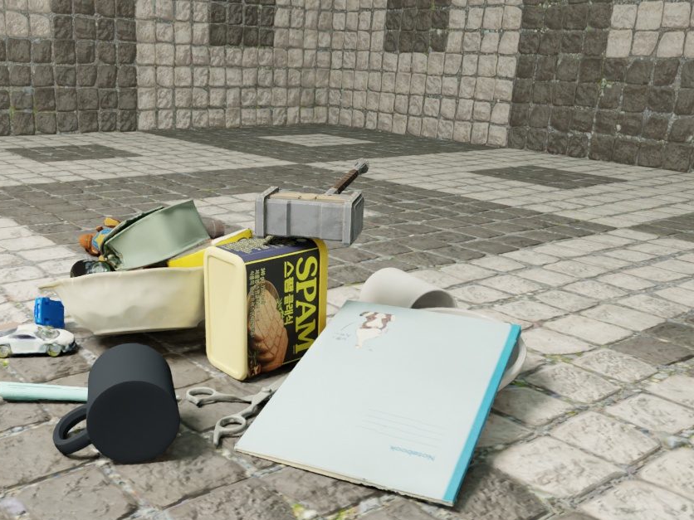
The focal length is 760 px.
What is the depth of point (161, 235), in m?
0.979
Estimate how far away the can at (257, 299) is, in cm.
77.3
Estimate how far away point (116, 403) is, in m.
0.581
